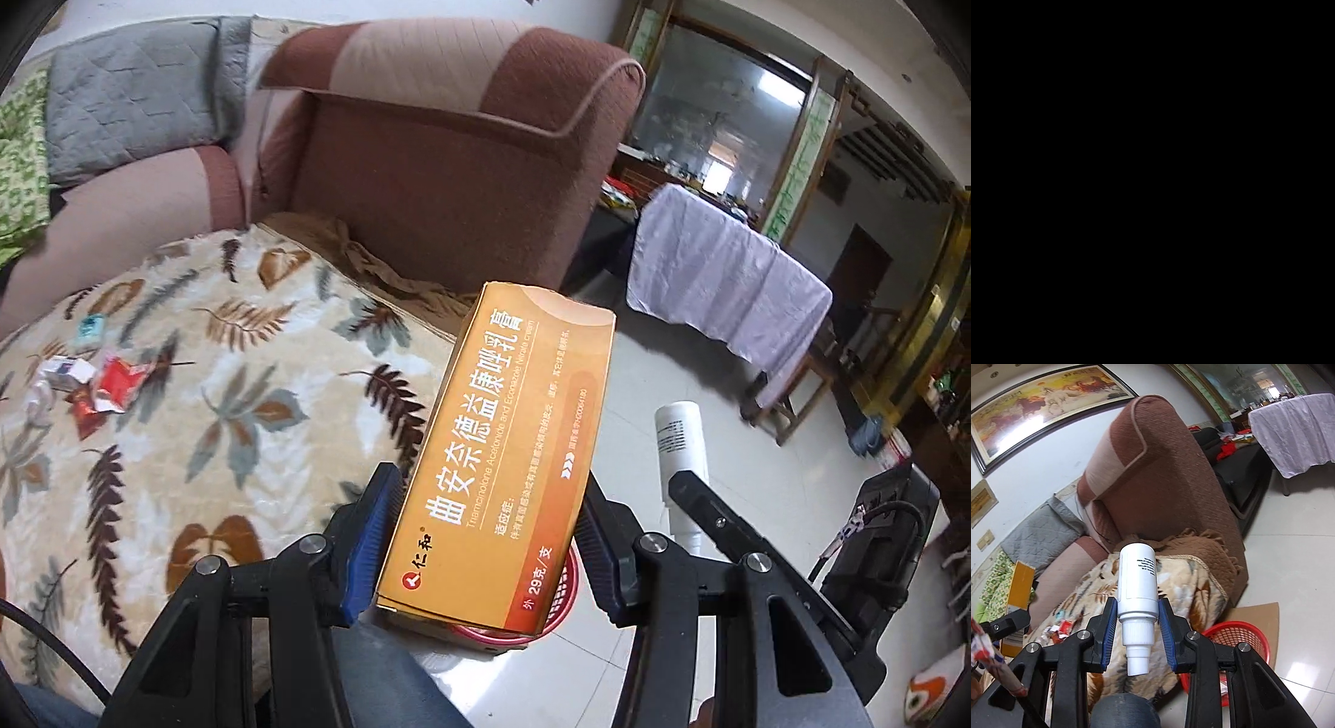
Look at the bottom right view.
Question: What depth does the camera see the red basket at (1237, 632) at? Roughly is fine.
Answer: roughly 351 millimeters

Question: distance camera the white plastic bottle at (1138, 580)
Roughly is fine.
Answer: roughly 120 millimeters

Question: Measure the width of the white plastic bottle at (1138, 580) from the image. Roughly is fine.
Answer: roughly 28 millimeters

